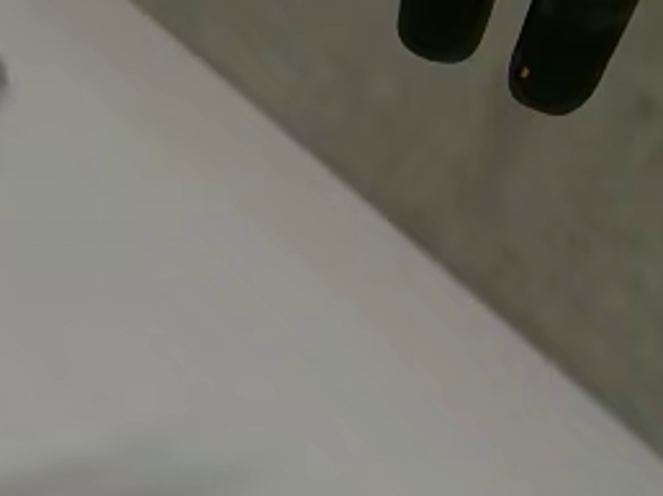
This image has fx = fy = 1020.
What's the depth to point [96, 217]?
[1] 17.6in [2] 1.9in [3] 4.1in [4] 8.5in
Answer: [1]
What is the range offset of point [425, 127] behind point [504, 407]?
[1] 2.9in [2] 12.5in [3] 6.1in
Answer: [3]
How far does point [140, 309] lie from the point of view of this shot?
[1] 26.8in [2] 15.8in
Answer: [2]
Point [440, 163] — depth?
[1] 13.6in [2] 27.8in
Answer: [2]
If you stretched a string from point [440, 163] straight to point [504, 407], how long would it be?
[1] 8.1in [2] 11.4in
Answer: [1]
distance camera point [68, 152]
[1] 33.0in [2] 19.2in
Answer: [2]
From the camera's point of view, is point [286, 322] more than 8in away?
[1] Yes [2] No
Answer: [1]
